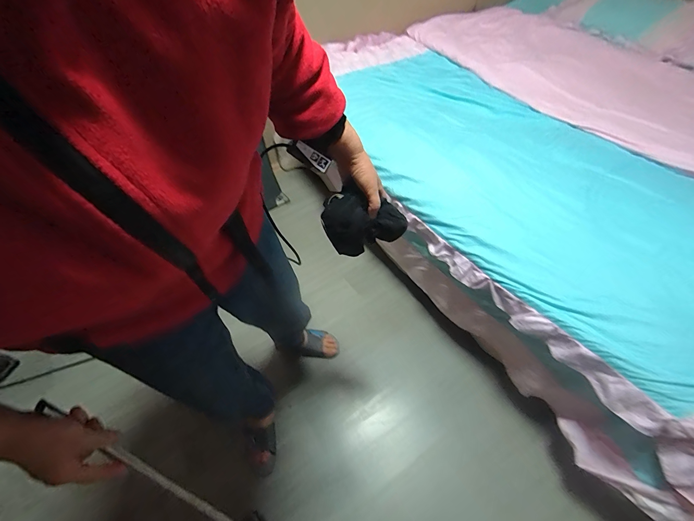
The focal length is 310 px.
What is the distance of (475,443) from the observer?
106.2 centimetres

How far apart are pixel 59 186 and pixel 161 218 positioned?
0.165 feet

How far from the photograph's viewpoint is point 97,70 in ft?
0.52

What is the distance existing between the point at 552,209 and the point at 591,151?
0.37 meters

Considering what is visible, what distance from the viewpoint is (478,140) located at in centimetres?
110.3

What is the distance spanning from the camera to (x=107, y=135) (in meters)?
0.17

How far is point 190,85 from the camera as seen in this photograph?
181 millimetres

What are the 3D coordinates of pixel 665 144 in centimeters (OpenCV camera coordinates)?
(102.9, -37.5, 101.6)

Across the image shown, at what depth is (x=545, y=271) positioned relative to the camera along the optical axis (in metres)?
0.79

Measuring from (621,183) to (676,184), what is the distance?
17.2cm

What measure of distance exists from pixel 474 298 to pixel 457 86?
3.069 feet

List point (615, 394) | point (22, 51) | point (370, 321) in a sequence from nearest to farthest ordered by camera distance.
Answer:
1. point (22, 51)
2. point (615, 394)
3. point (370, 321)

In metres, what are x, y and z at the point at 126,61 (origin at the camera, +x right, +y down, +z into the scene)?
(-0.114, -0.103, 0.162)

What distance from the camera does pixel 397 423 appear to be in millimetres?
1111

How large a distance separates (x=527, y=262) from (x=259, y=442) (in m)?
0.97

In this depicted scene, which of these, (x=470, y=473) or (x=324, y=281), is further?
(x=324, y=281)

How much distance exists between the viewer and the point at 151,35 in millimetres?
161

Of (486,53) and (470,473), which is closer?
(470,473)

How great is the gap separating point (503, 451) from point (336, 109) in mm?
1150

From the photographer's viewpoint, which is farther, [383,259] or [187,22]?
[383,259]

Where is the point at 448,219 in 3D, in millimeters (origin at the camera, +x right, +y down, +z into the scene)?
(305, -123, 941)

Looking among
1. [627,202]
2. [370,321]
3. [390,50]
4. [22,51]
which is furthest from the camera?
[390,50]

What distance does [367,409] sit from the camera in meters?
1.11
